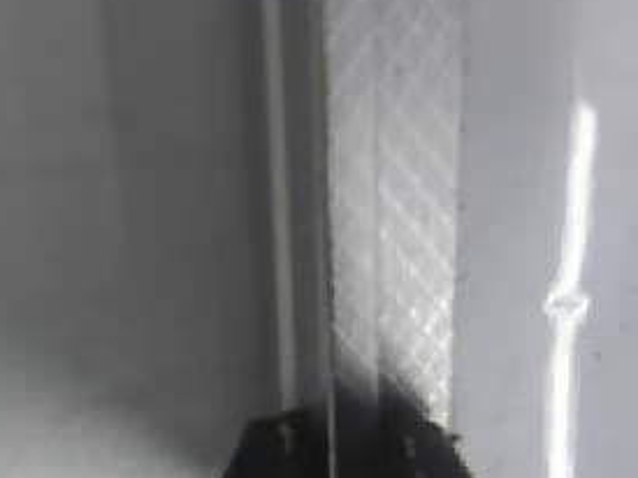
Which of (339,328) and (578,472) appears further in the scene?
(578,472)

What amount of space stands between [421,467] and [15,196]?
0.044m

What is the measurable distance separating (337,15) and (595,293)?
4.9 centimetres

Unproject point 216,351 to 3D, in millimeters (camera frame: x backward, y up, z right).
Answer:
(-116, -11, -10)

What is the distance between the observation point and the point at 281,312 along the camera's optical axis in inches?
4.57

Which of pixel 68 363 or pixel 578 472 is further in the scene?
pixel 578 472

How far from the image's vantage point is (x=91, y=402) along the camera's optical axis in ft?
0.373

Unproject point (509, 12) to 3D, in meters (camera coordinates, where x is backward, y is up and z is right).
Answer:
(-0.108, 0.022, 0.018)

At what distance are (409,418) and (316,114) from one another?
0.108 feet

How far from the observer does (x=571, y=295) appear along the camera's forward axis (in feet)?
0.417

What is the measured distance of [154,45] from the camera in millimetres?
100

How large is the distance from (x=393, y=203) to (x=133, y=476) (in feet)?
0.135

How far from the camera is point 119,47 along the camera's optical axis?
0.099m

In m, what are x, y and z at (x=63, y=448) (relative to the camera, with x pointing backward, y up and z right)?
(-0.115, -0.021, -0.026)

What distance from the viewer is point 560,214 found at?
0.398 ft

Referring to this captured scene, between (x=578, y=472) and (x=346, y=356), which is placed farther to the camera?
(x=578, y=472)

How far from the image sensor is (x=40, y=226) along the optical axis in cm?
10.3

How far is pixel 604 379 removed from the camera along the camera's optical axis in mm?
135

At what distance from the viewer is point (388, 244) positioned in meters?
0.108

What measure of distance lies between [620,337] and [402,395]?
0.033m
